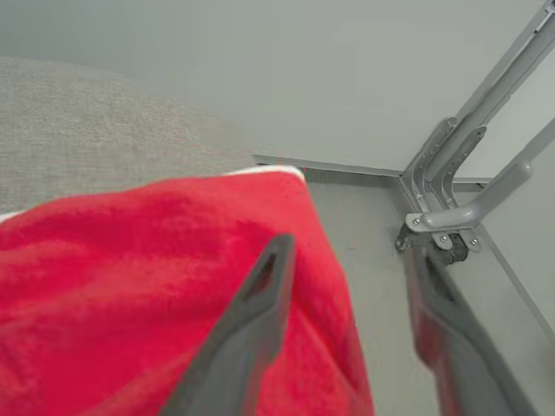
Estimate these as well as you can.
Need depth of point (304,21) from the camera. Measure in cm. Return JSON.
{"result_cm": 54.6}
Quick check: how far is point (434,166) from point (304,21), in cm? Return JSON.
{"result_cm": 42.8}
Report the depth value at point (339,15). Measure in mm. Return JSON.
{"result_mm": 547}
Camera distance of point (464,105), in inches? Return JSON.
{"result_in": 28.1}
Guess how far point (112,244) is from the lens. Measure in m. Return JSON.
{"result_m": 0.173}
